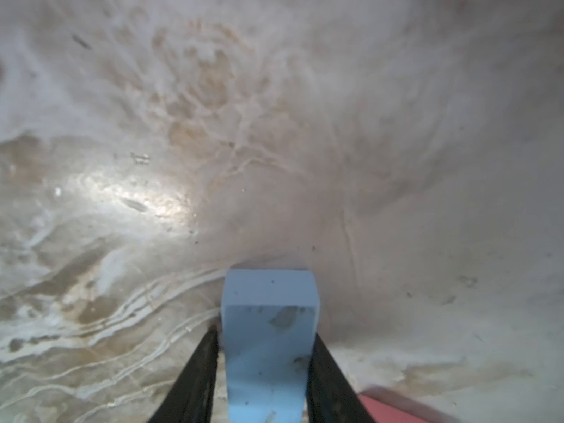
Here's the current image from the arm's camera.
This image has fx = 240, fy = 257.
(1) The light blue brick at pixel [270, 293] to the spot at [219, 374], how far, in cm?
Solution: Straight-line distance, the light blue brick at pixel [270, 293] to the spot at [219, 374]: 6 centimetres.
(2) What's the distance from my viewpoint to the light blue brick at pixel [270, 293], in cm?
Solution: The range from the camera to the light blue brick at pixel [270, 293] is 7 centimetres.
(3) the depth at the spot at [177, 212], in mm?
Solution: The spot at [177, 212] appears at a camera distance of 70 millimetres.
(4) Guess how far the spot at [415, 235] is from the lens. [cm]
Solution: Along the camera's viewing axis, the spot at [415, 235] is 8 centimetres out.
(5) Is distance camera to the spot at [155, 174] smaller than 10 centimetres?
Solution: yes
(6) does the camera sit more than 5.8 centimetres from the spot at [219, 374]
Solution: yes
